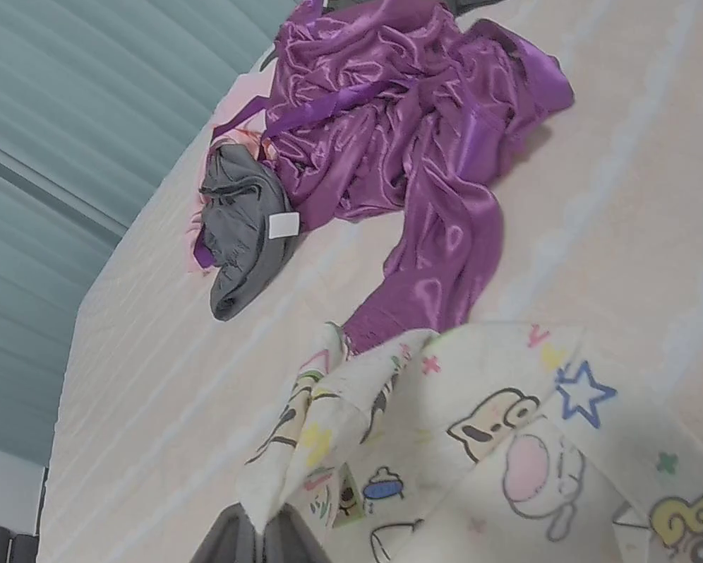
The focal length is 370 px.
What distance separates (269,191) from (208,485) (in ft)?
0.843

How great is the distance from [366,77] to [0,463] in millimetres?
2507

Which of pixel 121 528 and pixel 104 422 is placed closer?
pixel 121 528

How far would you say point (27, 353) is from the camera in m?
1.303

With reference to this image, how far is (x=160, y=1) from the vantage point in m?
1.090

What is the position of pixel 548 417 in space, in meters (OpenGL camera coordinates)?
(0.086, -0.055, -0.147)

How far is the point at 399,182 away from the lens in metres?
0.262

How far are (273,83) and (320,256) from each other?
7.07 inches

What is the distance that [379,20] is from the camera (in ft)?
0.943

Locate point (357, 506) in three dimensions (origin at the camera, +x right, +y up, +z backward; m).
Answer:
(0.007, -0.105, -0.157)

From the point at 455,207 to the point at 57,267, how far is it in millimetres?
1691

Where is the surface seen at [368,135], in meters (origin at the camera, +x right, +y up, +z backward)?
(0.017, 0.114, -0.286)

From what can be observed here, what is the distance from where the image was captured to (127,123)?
1205 mm

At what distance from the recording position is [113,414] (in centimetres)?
41.8

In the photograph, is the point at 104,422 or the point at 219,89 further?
the point at 219,89

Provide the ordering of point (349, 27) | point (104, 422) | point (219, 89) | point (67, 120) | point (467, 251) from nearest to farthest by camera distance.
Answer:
point (467, 251) → point (349, 27) → point (104, 422) → point (67, 120) → point (219, 89)

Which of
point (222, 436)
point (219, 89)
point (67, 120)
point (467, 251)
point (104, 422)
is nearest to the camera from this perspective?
point (467, 251)

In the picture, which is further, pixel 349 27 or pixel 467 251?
pixel 349 27

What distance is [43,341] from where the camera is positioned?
1.338 meters

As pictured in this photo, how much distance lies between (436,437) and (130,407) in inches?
16.08

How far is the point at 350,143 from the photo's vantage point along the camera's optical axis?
28.9 cm

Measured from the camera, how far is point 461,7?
0.363 m

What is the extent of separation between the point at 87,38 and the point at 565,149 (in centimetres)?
157.4
